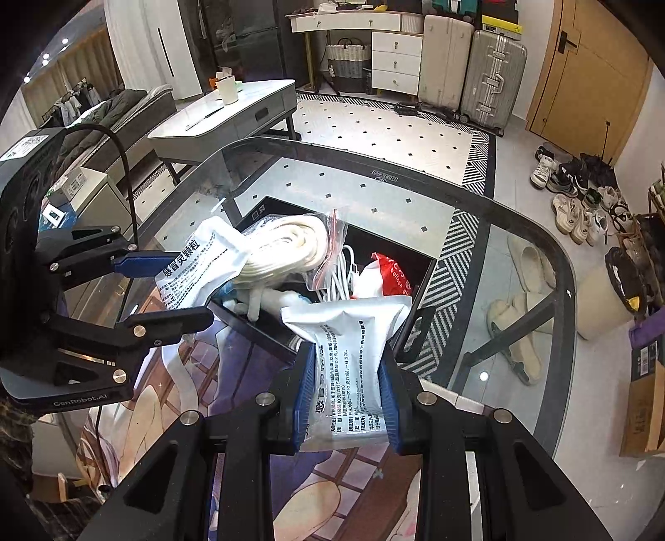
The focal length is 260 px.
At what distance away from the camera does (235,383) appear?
0.716ft

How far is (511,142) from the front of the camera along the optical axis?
1237 mm

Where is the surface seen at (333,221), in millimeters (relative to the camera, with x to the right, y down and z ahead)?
(-9, -56, 210)

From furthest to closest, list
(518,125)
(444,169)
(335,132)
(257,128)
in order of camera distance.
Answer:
1. (518,125)
2. (335,132)
3. (444,169)
4. (257,128)

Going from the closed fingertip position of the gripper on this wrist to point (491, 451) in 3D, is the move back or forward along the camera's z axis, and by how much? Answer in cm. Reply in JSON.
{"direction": "back", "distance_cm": 7.3}

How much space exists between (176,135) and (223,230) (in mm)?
995

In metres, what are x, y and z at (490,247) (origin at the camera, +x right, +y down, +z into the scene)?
(0.534, -0.148, 0.819)

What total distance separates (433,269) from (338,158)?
0.990 feet

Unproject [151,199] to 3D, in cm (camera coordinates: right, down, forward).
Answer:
(-109.2, -49.8, 106.9)

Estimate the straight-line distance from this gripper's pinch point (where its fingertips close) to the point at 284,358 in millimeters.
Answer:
94

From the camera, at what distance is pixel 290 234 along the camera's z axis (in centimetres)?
20.2

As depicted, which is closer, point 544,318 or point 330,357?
point 330,357

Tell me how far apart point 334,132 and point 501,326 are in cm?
122.5

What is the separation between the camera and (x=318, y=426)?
0.113 metres

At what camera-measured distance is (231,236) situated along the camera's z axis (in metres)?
0.153

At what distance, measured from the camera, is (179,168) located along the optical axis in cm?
111.5

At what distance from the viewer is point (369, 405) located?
0.112m

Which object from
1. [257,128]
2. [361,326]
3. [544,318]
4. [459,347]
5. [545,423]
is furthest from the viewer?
[257,128]

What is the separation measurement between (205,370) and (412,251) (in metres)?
0.228

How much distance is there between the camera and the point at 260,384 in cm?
21.8

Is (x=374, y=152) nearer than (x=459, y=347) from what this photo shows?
No

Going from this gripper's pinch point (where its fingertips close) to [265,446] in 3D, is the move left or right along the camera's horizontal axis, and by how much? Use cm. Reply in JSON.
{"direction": "left", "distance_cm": 2.5}

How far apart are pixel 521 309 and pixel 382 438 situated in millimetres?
787

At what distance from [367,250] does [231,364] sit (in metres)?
0.171

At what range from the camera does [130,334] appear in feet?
0.307

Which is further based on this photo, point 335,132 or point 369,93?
point 369,93

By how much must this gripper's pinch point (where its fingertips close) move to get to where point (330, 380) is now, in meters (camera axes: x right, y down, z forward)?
(-0.008, 0.009, -0.010)
